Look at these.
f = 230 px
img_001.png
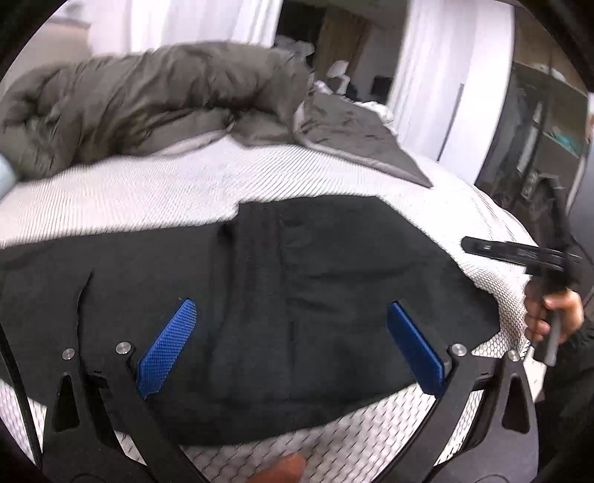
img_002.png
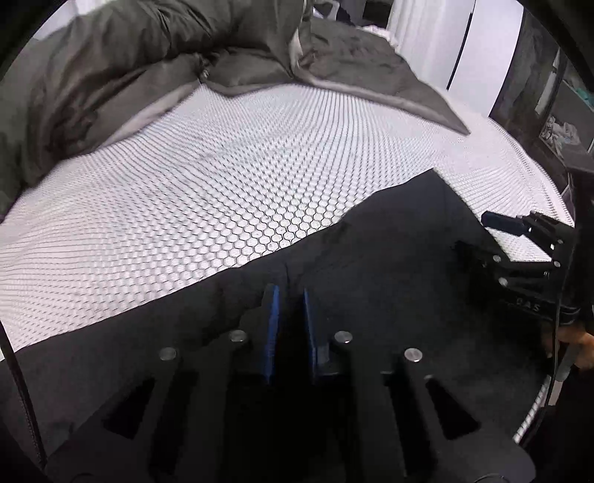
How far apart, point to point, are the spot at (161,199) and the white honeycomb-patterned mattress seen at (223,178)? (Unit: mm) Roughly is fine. 78 millimeters.
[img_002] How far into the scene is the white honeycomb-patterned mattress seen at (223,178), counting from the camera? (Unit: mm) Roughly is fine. 256 millimeters.
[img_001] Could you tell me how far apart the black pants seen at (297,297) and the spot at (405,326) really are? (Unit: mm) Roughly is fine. 142 millimeters.
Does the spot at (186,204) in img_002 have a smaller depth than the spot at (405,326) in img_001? No.
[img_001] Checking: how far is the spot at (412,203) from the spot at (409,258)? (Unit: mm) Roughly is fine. 313 millimeters.
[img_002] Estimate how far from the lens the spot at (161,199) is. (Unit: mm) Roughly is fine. 230 millimeters.
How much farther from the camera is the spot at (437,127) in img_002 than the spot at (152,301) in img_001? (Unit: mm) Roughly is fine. 226 millimeters.
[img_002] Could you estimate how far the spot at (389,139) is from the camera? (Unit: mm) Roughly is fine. 357 millimeters.
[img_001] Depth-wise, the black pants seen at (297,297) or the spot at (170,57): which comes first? The black pants seen at (297,297).
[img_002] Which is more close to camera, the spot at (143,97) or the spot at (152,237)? The spot at (152,237).
